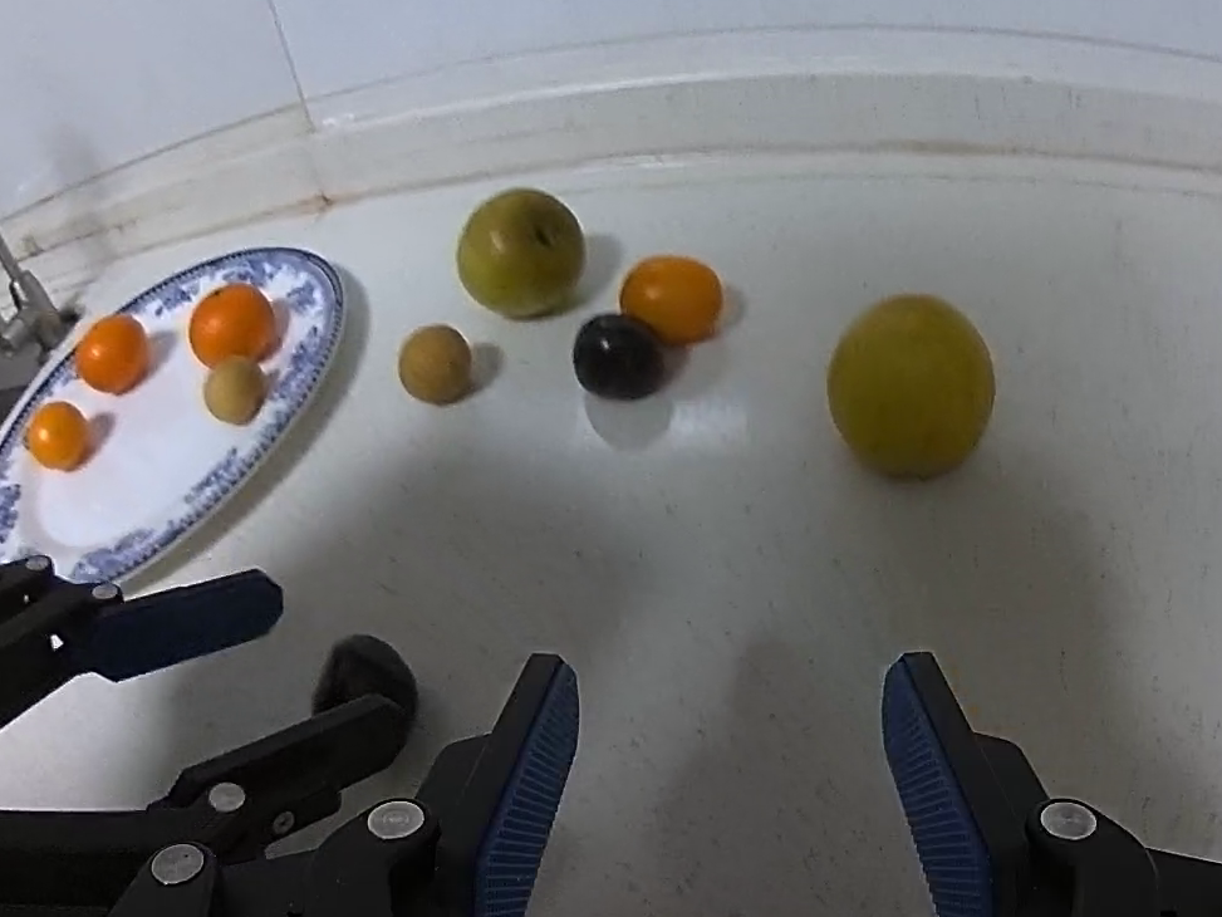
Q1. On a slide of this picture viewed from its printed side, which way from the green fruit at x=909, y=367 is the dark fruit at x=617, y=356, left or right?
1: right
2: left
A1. 2: left

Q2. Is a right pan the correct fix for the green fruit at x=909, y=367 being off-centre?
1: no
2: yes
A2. 2: yes

